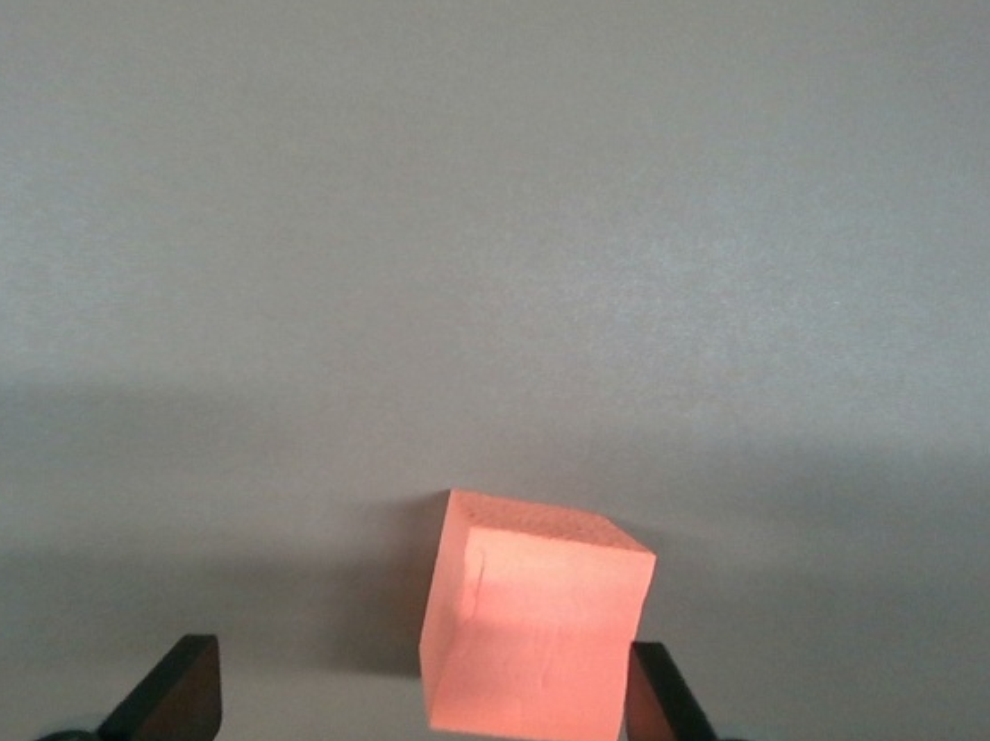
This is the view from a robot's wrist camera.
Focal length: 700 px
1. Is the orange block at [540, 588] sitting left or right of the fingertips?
right
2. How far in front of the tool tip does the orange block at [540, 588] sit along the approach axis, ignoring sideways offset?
around 3.9 centimetres
